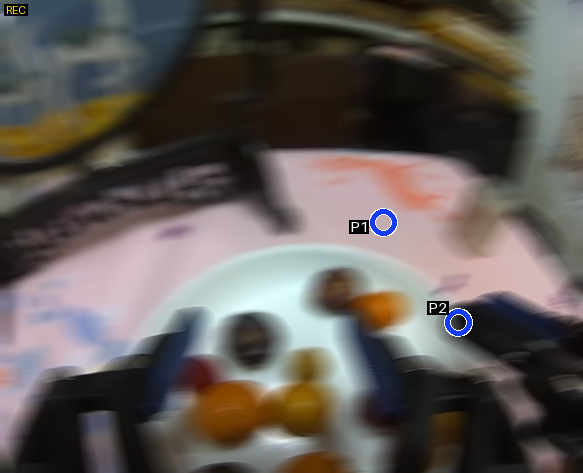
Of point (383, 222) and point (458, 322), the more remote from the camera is point (383, 222).
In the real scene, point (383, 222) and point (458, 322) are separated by 0.225 m, point to point.
